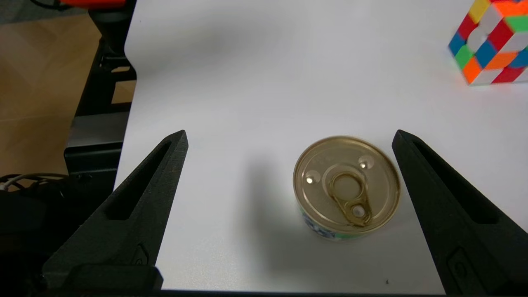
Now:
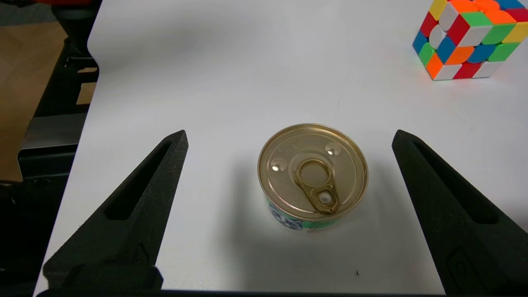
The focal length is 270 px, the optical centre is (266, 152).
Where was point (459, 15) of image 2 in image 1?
[503, 19]
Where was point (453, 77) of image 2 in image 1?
[492, 82]
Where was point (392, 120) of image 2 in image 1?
[424, 128]
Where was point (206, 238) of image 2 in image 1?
[242, 242]
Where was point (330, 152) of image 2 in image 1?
[363, 165]
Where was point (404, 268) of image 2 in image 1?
[433, 278]
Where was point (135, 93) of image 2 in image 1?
[171, 99]
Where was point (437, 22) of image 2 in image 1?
[477, 25]
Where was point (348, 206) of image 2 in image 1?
[381, 220]
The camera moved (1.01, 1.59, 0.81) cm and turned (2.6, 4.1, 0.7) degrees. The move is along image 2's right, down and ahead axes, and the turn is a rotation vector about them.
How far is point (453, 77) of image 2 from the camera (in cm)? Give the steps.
In image 1: (492, 82)
Lens distortion: small
Corrected for the turn = (492, 82) rotated by (-2.6, -4.1, -0.7) degrees = (458, 96)
Disparity in y = 96 - 77 = 19 px
Pixels from centre = 96 - 152 = -56 px
Depth = (focal length × move down - pixels from centre × move ahead) / disparity = (270 × 1.59 - (-56) × 0.81) / 19 = (429.3 - (-45.36)) / 19 = 474.66 / 19 = 25.0 cm
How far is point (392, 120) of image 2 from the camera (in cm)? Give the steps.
In image 1: (424, 128)
Lens distortion: small
Corrected for the turn = (424, 128) rotated by (-2.6, -4.1, -0.7) degrees = (398, 139)
Disparity in y = 139 - 120 = 19 px
Pixels from centre = 139 - 152 = -13 px
Depth = (focal length × move down - pixels from centre × move ahead) / disparity = (270 × 1.59 - (-13) × 0.81) / 19 = (429.3 - (-10.53)) / 19 = 439.83 / 19 = 23.1 cm
